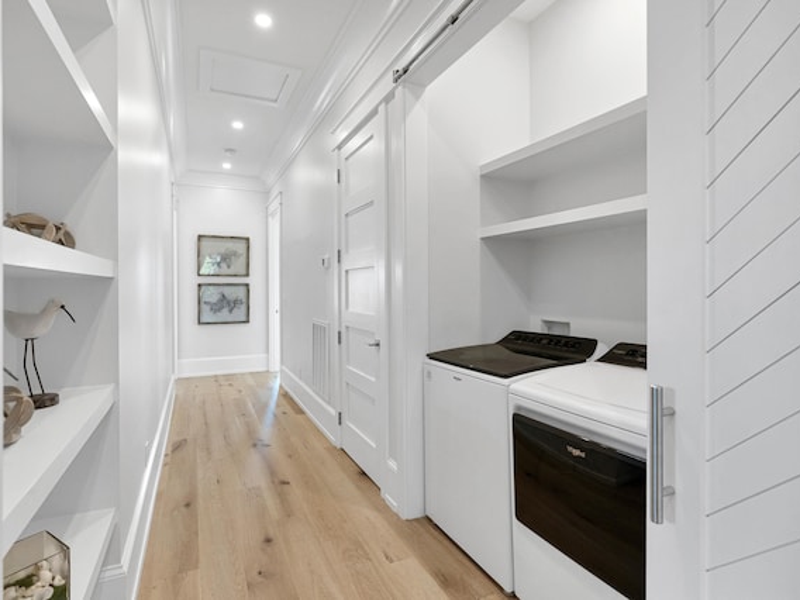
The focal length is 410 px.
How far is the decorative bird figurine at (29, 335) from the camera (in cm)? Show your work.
Endpoints: (8, 309), (42, 409)
Physical span ≈ 26.8 cm
Apparent span = √((42 − 8)² + (409 − 309)²) = 106 px
Distance = focal length × physical span / apparent span = 410 × 26.8 / 106 = 103.7 cm
